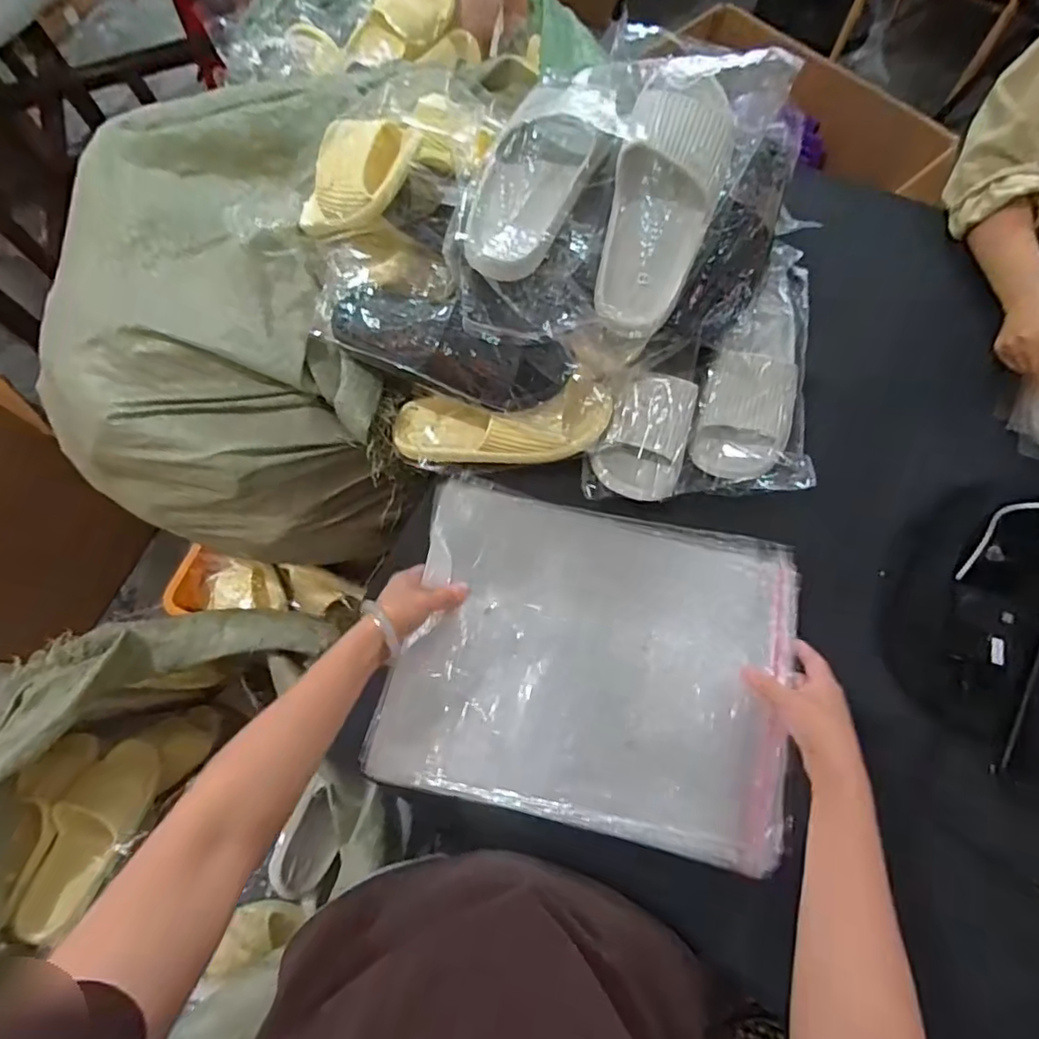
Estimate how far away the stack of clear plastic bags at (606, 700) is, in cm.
57.4
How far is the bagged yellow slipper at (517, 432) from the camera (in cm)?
65.3
